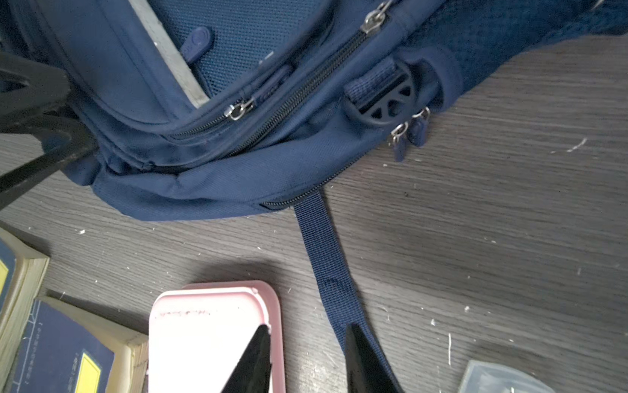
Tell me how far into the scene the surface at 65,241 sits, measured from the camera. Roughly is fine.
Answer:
The estimated depth of the surface at 65,241 from the camera is 25 cm.
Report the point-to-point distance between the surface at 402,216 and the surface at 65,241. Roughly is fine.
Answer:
The straight-line distance between the surface at 402,216 and the surface at 65,241 is 31 cm.
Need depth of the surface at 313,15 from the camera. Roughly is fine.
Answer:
The picture puts the surface at 313,15 at a depth of 13 cm.
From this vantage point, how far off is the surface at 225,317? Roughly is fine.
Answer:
Along the camera's viewing axis, the surface at 225,317 is 16 cm out.
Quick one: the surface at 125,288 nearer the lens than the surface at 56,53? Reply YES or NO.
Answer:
NO
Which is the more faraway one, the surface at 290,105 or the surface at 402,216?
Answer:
Of the surface at 290,105 and the surface at 402,216, the more remote from the camera is the surface at 402,216.
